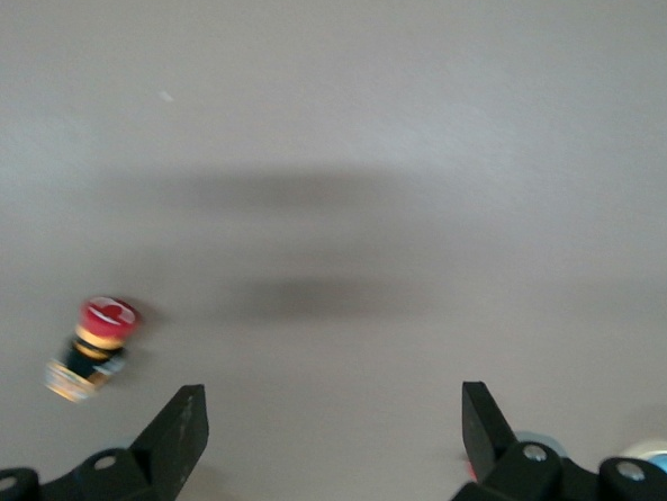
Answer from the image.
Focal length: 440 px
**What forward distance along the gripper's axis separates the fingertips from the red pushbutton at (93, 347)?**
16.5 cm

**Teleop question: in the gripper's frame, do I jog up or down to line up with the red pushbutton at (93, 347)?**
Down

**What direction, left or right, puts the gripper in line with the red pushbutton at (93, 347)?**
Left

